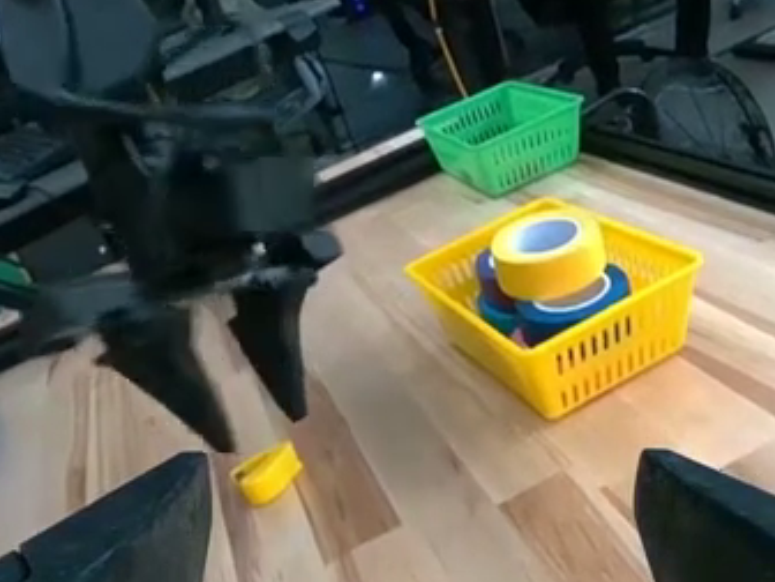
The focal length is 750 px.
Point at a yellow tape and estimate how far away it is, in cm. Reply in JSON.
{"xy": [266, 474], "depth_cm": 42.4}
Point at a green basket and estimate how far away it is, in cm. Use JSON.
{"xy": [517, 132], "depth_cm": 65.5}
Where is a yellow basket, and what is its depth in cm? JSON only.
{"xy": [610, 349], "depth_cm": 38.5}
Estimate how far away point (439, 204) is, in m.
0.718
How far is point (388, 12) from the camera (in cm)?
325.9
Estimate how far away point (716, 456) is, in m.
0.343
